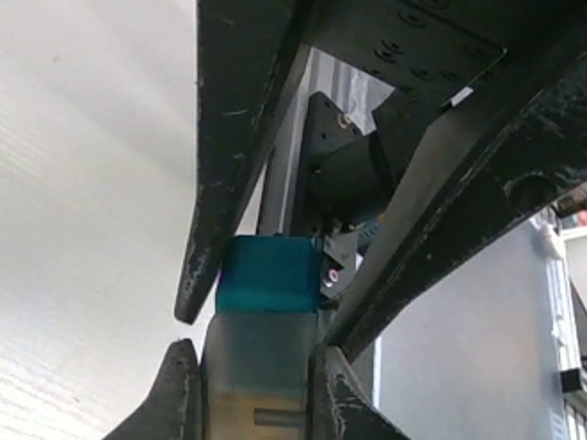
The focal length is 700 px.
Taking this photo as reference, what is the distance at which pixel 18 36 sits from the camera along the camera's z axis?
0.401 metres

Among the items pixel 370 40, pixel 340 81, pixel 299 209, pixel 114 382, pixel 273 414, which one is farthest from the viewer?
pixel 340 81

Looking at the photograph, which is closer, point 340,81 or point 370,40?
point 370,40

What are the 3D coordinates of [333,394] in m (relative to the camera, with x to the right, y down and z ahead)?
(0.006, 0.028, 0.109)

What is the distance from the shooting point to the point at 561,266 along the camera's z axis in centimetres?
101.3

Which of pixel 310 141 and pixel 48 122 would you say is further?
pixel 310 141

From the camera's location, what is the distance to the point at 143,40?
486 millimetres

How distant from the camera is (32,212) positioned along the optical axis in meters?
0.364

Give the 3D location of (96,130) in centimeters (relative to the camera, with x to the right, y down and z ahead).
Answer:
(-11.9, -5.3, 42.2)

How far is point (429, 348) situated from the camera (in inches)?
24.90

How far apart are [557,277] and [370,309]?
91.2cm

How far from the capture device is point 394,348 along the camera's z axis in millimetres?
585

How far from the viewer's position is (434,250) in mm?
142

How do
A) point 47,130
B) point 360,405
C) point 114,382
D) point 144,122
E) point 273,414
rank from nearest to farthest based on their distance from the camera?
point 360,405
point 273,414
point 114,382
point 47,130
point 144,122

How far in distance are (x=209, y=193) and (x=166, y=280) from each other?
28.1 centimetres

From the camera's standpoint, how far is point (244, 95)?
0.132 m

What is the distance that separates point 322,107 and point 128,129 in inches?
8.82

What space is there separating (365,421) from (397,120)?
0.421m

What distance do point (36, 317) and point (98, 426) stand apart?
0.064 m

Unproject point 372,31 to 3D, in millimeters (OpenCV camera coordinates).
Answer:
(18, -42, 160)

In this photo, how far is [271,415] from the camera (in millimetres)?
129

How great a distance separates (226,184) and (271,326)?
31 mm
